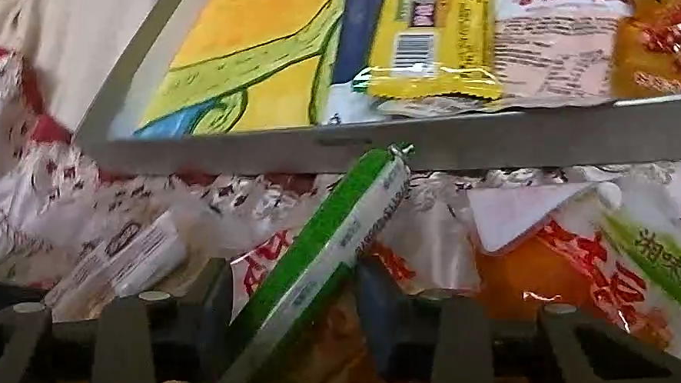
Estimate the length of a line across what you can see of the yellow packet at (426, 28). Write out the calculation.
Physical span: about 5.0 cm
Opposite edges: (375, 28), (492, 29)
Span in pixels = sqrt((492 - 375)^2 + (29 - 28)^2) = 117 px
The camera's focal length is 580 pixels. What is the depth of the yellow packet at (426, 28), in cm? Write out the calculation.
Depth = focal length * physical span / span in pixels = 580 * 5.0 / 117 = 24.8 cm
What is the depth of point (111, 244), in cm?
22.5
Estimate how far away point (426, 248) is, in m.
0.193
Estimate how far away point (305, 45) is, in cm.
32.4
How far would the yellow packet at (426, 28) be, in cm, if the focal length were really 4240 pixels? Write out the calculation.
Depth = focal length * physical span / span in pixels = 4240 * 5.0 / 117 = 181.2 cm
